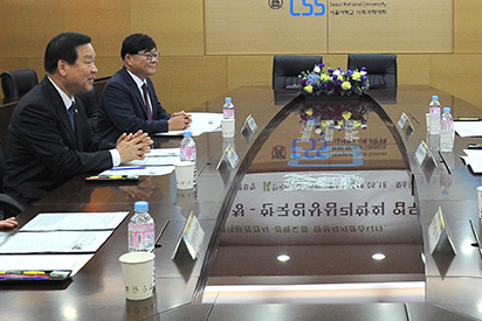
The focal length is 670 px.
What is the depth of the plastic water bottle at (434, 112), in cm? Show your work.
Endpoints: (434, 95), (432, 135)
Actual span ≈ 22.7 cm
Apparent span = sqrt((434 - 432)^2 + (135 - 95)^2) = 40 px
Distance = focal length * actual span / apparent span = 670 * 22.7 / 40 = 380.2 cm
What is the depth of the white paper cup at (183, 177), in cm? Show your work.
Endpoints: (184, 161), (184, 190)
Actual span ≈ 10.9 cm
Apparent span = 190 - 161 = 29 px
Distance = focal length * actual span / apparent span = 670 * 10.9 / 29 = 251.8 cm
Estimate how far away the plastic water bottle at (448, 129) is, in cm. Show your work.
Endpoints: (447, 106), (447, 152)
Actual span ≈ 23.0 cm
Apparent span = 152 - 106 = 46 px
Distance = focal length * actual span / apparent span = 670 * 23.0 / 46 = 335.0 cm
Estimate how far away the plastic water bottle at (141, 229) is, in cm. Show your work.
Endpoints: (141, 201), (141, 251)
Actual span ≈ 13.4 cm
Apparent span = 251 - 201 = 50 px
Distance = focal length * actual span / apparent span = 670 * 13.4 / 50 = 179.6 cm
